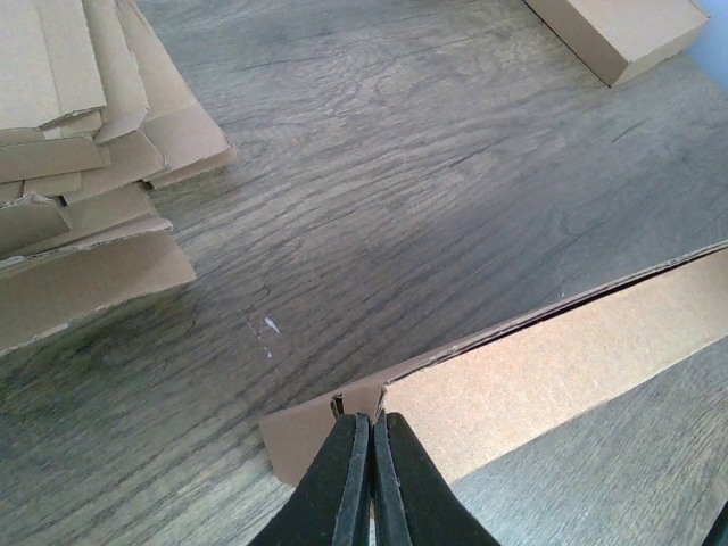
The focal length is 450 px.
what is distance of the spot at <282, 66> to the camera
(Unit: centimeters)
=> 34.4
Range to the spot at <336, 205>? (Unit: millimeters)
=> 304
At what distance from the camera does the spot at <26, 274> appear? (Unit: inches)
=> 8.4
